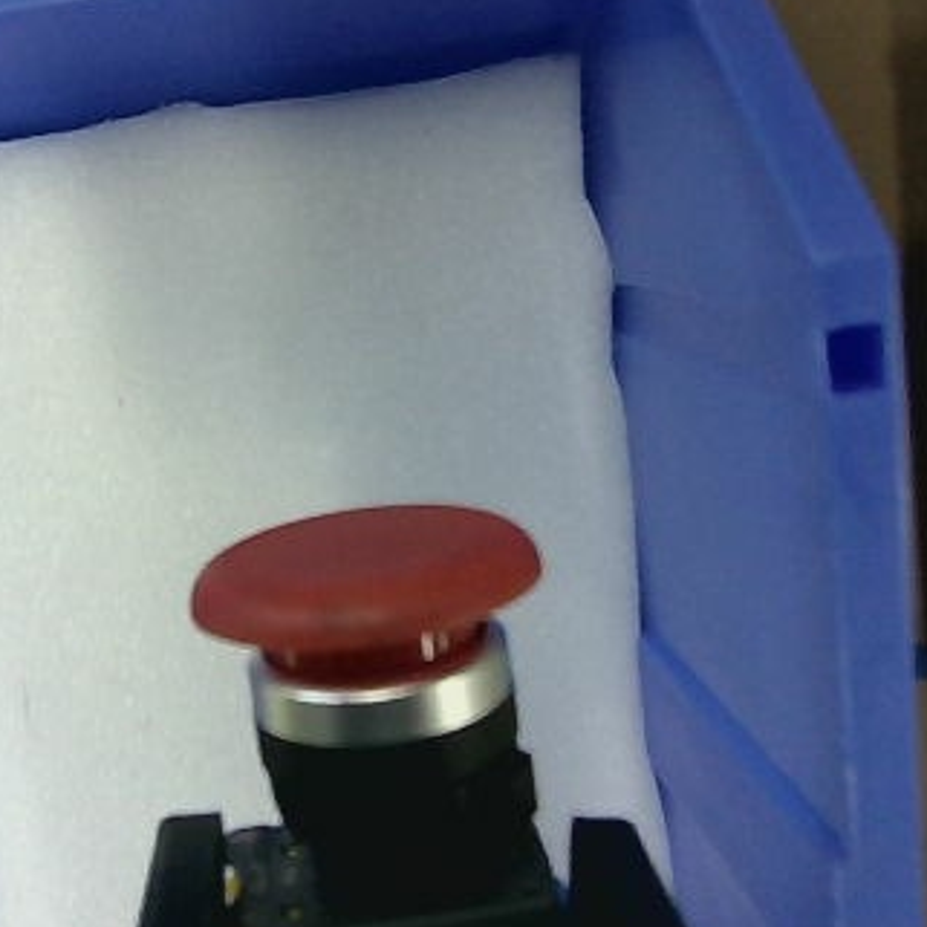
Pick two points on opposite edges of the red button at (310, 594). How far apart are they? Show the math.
Actual size ≈ 3.6 cm
Endpoints: (194, 594), (521, 594)
Apparent size = 521 − 194 = 327 px
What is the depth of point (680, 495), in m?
0.270
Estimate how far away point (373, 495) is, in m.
0.304
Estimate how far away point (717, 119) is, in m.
0.217
